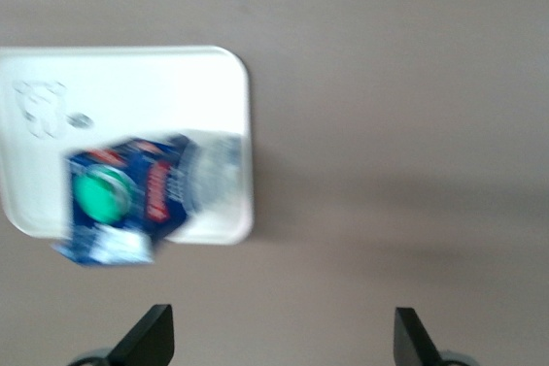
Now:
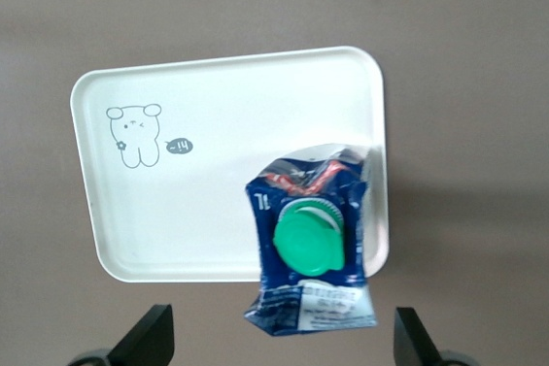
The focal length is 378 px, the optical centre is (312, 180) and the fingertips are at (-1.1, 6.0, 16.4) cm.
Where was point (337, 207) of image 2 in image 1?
[130, 177]
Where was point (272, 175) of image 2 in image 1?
[96, 150]
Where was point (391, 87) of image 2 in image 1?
[258, 85]
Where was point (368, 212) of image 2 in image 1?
[225, 188]
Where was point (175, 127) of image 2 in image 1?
[75, 104]
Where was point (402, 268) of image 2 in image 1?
[269, 239]
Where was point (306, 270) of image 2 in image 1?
[98, 218]
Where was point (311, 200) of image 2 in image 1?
[110, 170]
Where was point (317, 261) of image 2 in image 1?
[100, 213]
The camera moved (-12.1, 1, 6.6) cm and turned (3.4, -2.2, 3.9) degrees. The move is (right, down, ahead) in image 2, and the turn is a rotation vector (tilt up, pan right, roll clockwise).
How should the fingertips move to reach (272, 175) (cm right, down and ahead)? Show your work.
Same point in image 1: (96, 150)
Lens distortion: small
With the camera's turn undone = (96, 150) rotated by (-3.4, 2.2, -3.9) degrees = (114, 187)
Disparity in x = 114 − 272 = -158 px
Pixels from centre = 114 − 312 = -198 px
Depth = (focal length × move right − pixels from centre × move ahead) / disparity = (378 × (-12.1) − (-198) × 6.6) / (-158) = (-4573.8 − (-1306.8)) / (-158) = -3267 / (-158) = 20.7 cm
Right of the camera = (x − centre x) × depth / focal length = (272 − 312) × 20.7 / 378 = -2.2 cm
Down from the camera = (y − centre y) × depth / focal length = (175 − 180) × 20.7 / 378 = -0.3 cm
Offset = (right, down, depth) − fingertips = (-2.2, -0.3, 20.7) − (-1.1, 6.0, 16.4) = (-1.1, -6.3, 4.3) cm
Between the fingers? no
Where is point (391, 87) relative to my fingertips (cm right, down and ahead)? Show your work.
Same point in image 1: (258, 85)
Lens distortion: small
With the camera's turn undone = (258, 85) rotated by (-3.4, 2.2, -3.9) degrees = (268, 112)
Disparity in x = 268 − 391 = -123 px
Pixels from centre = 268 − 312 = -44 px
Depth = (focal length × move right − pixels from centre × move ahead) / disparity = (378 × (-12.1) − (-44) × 6.6) / (-123) = (-4573.8 − (-290.4)) / (-123) = -4283.4 / (-123) = 34.8 cm
Right of the camera = (x − centre x) × depth / focal length = (391 − 312) × 34.8 / 378 = 7.3 cm
Down from the camera = (y − centre y) × depth / focal length = (87 − 180) × 34.8 / 378 = -8.6 cm
Offset = (right, down, depth) − fingertips = (7.3, -8.6, 34.8) − (-1.1, 6.0, 16.4) = (8.4, -14.6, 18.4) cm
Between the fingers? no
